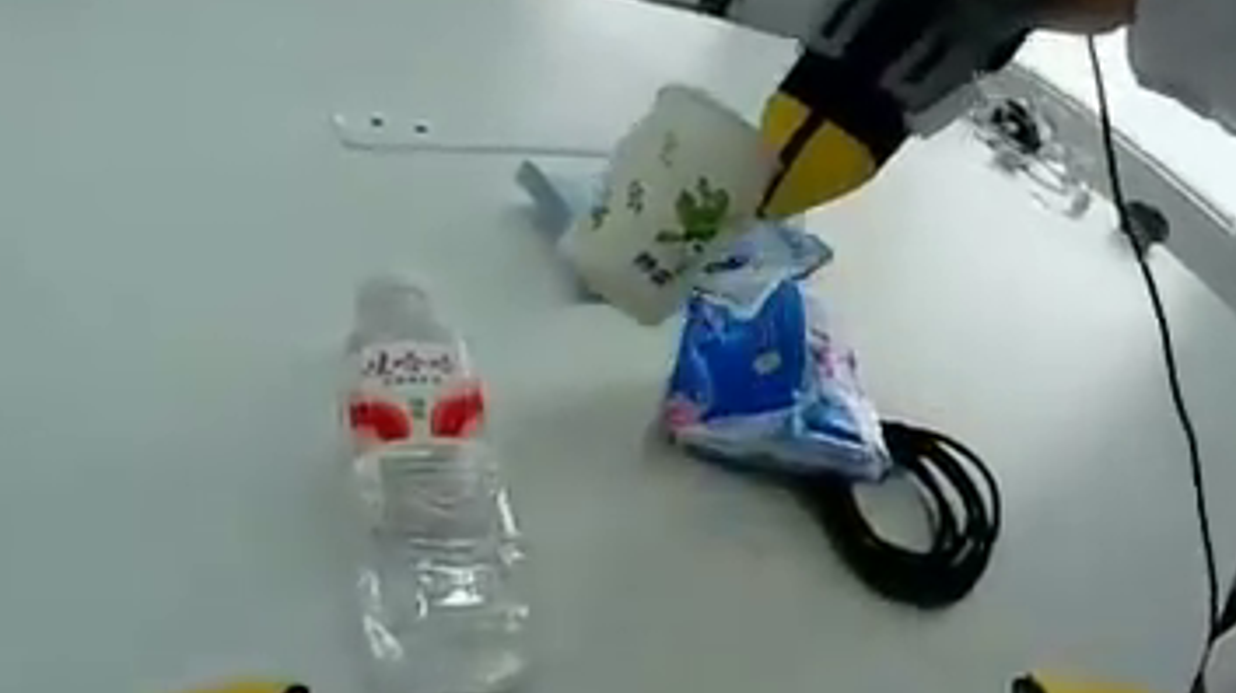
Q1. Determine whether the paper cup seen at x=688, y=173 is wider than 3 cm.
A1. Yes.

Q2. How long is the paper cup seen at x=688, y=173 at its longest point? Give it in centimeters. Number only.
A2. 8.6

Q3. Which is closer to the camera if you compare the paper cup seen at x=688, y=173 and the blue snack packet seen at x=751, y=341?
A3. paper cup

